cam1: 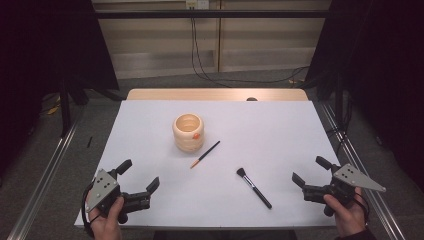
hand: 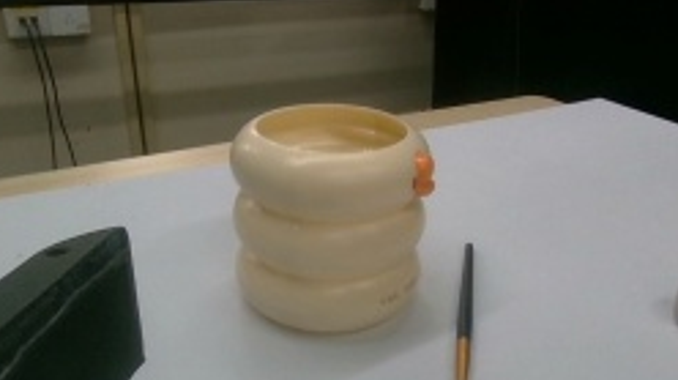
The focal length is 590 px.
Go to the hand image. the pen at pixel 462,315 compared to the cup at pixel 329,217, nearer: The cup
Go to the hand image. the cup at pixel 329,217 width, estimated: 9.8 cm
